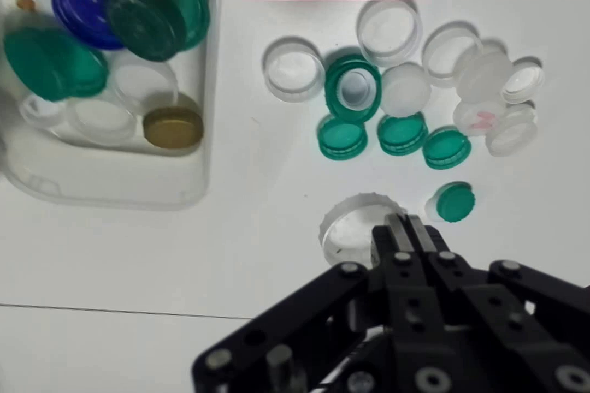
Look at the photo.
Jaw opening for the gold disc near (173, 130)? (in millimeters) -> 38 millimeters
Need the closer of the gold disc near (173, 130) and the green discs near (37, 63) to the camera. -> The green discs
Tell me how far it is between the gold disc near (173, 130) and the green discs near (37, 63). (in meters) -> 0.078 meters
